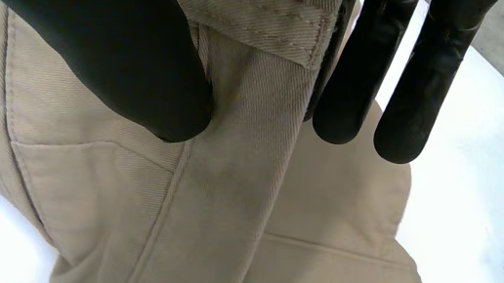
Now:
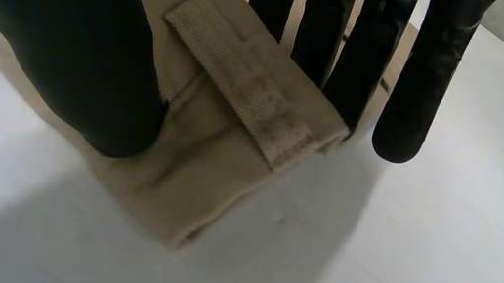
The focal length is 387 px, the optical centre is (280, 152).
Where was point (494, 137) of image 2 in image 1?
[481, 219]
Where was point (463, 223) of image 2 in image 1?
out of view
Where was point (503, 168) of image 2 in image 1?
[478, 245]
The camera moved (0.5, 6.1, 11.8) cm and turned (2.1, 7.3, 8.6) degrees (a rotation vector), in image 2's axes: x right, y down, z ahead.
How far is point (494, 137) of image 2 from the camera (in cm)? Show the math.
In image 1: (481, 219)
Lens distortion: small
Corrected for the turn = (481, 219) rotated by (-2.1, -7.3, -8.6) degrees = (431, 204)
Shift in y = 204 - 137 = 67 px
Pixels from centre = 204 - 152 = 52 px
Depth = (focal length × move down - pixels from centre × move ahead) / shift = (387 × 6.1 - 52 × 11.8) / 67 = (2360.7 - 613.6) / 67 = 1747.1 / 67 = 26.1 cm
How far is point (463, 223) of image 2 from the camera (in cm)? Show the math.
In image 1: out of view, so can't triangulate
Estimated depth ≈ 17.4 cm
